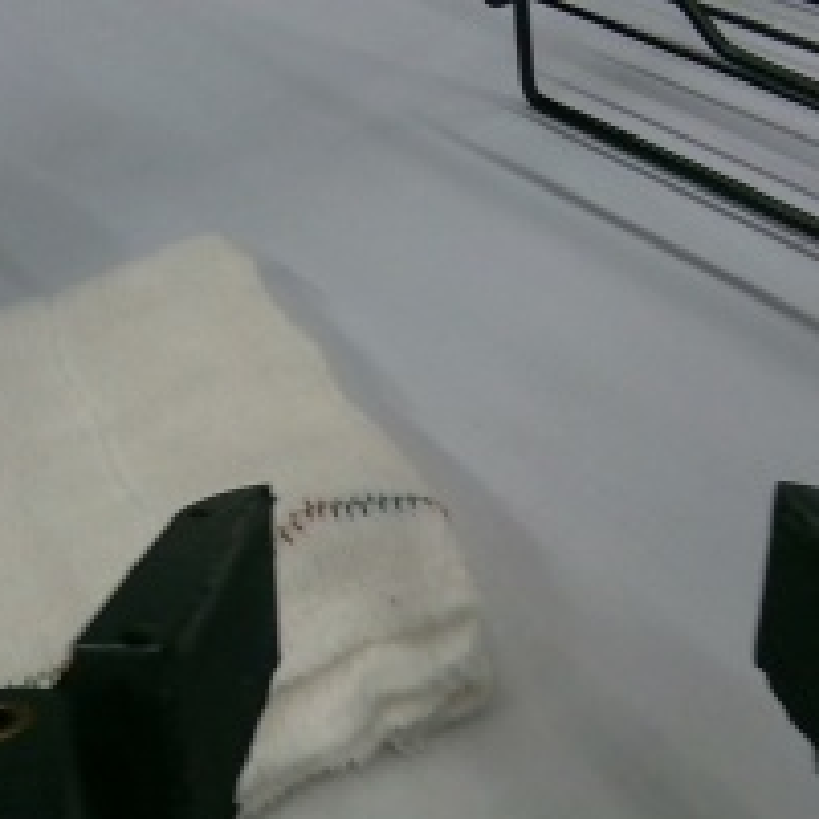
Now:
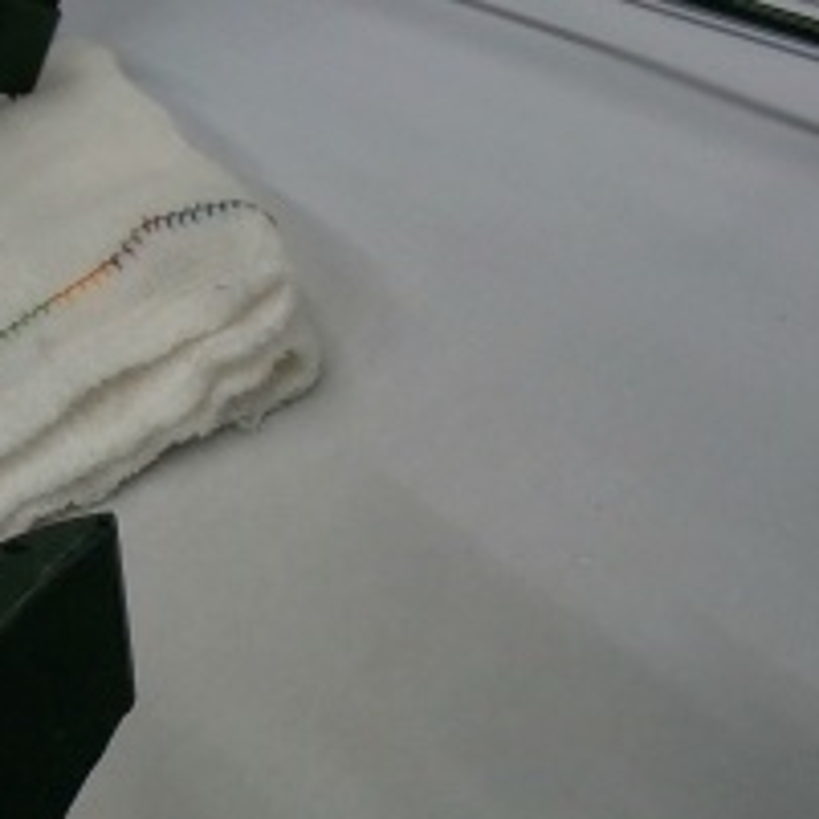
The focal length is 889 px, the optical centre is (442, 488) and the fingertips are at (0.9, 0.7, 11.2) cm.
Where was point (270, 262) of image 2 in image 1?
[458, 593]
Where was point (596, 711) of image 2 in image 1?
out of view
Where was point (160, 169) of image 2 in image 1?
[320, 434]
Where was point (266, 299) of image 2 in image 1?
[448, 631]
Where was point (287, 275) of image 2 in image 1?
[473, 606]
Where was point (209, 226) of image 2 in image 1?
[381, 522]
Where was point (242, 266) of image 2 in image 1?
[420, 581]
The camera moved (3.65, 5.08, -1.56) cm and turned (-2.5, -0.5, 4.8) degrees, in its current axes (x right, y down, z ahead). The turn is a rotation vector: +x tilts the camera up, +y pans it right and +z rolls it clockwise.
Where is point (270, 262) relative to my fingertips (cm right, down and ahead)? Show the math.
Same point in image 1: (458, 593)
Lens distortion: small
With the camera's turn undone = (458, 593) rotated by (2.5, 0.5, -4.8) degrees = (473, 552)
Shift in y = 552 - 262 = 290 px
Pixels from centre = 552 - 488 = 64 px
Depth = (focal length * move down - pixels from centre * move ahead) / shift = (889 * 5.08 - 64 * (-1.56)) / 290 = (4516.12 - (-99.84)) / 290 = 4615.96 / 290 = 15.9 cm
Right of the camera = (x - centre x) * depth / focal length = (270 - 442) * 15.9 / 889 = -3.1 cm
Down from the camera = (y - centre y) * depth / focal length = (262 - 488) * 15.9 / 889 = -4.0 cm
Offset = (right, down, depth) - fingertips = (-3.1, -4.0, 15.9) - (0.9, 0.7, 11.2) = (-4.0, -4.7, 4.7) cm
Would closing now pinch that exact spot? no
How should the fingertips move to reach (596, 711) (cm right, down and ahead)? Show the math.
Same point in image 1: out of view, so can't triangulate
Depth ≈ 13.0 cm
Right of the camera = (x - centre x) * depth / focal length = (596 - 442) * 13.0 / 889 = 2.3 cm
Down from the camera = (y - centre y) * depth / focal length = (711 - 488) * 13.0 / 889 = 3.3 cm
Offset = (right, down, depth) - fingertips = (2.3, 3.3, 13.0) - (0.9, 0.7, 11.2) = (1.4, 2.6, 1.8) cm
Would closing now pinch that exact spot? no
